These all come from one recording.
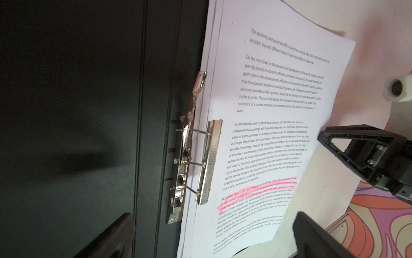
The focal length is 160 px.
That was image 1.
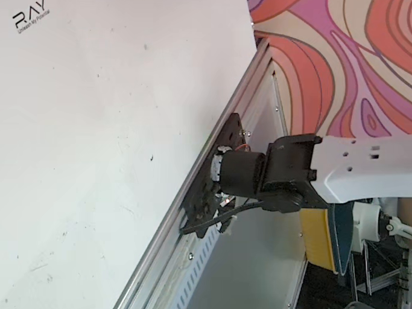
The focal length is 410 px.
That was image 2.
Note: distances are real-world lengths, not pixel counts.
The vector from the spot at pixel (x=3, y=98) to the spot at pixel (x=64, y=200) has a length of 11.2 centimeters.
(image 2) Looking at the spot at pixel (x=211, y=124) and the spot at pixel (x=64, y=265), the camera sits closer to the spot at pixel (x=64, y=265).
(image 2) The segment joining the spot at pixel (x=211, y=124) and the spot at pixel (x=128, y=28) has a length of 23.2 centimeters.
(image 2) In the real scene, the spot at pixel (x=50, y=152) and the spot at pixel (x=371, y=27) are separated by 61.1 centimeters, point to point.
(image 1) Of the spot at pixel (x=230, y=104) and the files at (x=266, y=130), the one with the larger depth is the files at (x=266, y=130).
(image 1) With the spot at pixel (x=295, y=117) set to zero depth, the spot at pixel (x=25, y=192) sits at -11.9 centimeters.
